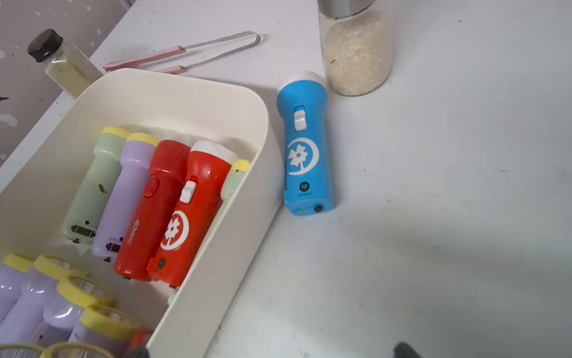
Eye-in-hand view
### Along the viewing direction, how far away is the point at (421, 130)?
about 0.256 m

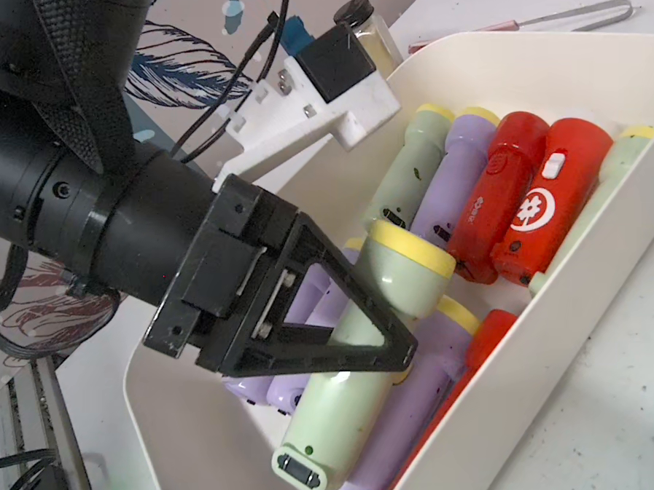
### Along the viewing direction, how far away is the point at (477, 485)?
about 0.229 m

